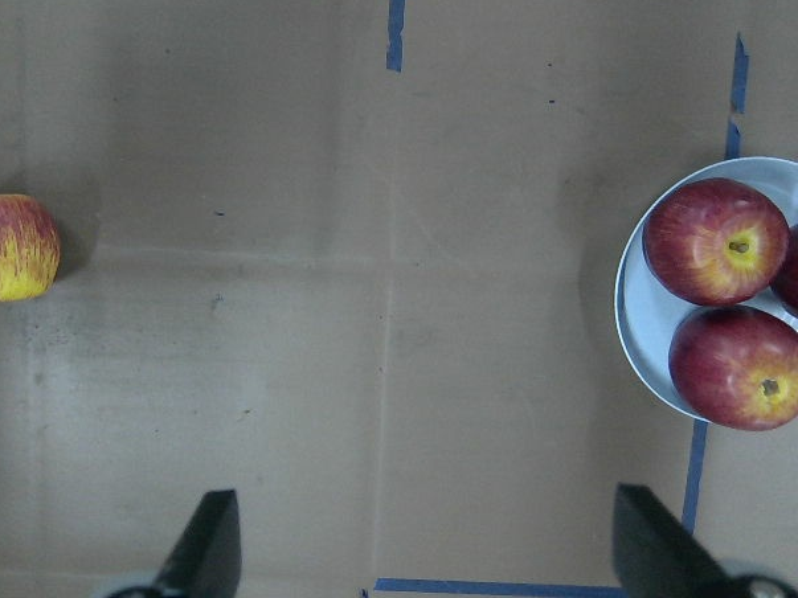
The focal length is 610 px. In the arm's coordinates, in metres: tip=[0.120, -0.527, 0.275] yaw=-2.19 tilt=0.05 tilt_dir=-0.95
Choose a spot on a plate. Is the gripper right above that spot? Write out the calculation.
Plate: at (649, 312)
Where the gripper would land: (391, 343)
Error right in the image ≈ 0.179 m
Error up in the image ≈ 0.018 m
Image right, in the arm's axes = (cos(yaw), sin(yaw)) = (cos(-2.19), sin(-2.19)) = (-0.580, -0.814)
Image up, in the arm's axes = (-sin(yaw), cos(yaw)) = (0.814, -0.580)
Move = error right × image right + error up × image up = 0.179 × (-0.580, -0.814) + 0.018 × (0.814, -0.580) = (-0.089, -0.156) m
Goal = tip + move = (0.120, -0.527) + (-0.089, -0.156) = (0.031, -0.683) m
Distance to move = √((-0.089)² + (-0.156)²) = 0.180 m
Lined up (within 0.02 m)? 0.180 ≥ 0.02, so no
